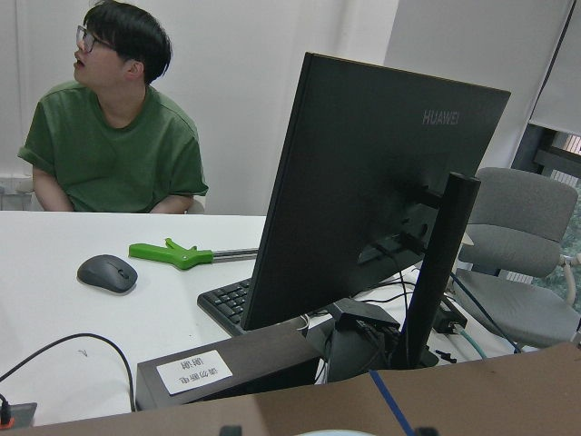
In the picture, is the white label further left or further right than the monitor?
left
To place the white label at the monitor, would a person move it down or up in the picture?
up
